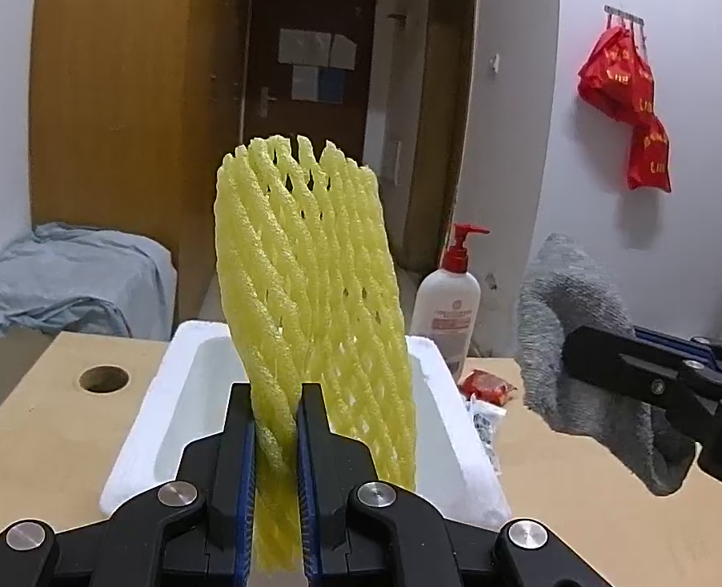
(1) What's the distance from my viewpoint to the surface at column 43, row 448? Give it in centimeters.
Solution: 37.6 centimeters.
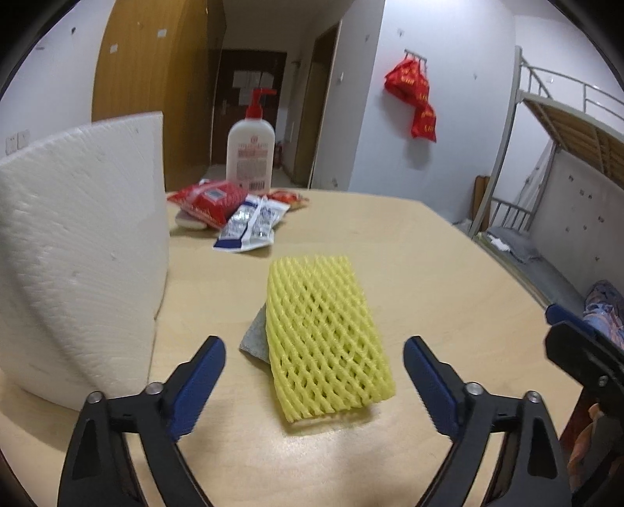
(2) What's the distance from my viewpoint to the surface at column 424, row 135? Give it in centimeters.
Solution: 138.2 centimeters.
